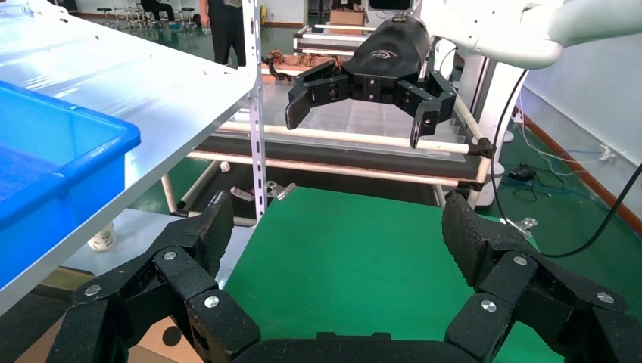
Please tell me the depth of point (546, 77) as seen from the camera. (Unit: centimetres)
About 360.2 centimetres.
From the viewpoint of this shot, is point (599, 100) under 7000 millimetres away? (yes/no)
Yes.
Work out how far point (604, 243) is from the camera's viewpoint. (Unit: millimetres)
About 2223 millimetres.
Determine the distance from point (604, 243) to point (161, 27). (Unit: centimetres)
About 612.9 centimetres.
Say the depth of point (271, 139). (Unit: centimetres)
About 117.1 centimetres.
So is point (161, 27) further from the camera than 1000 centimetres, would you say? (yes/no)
No.
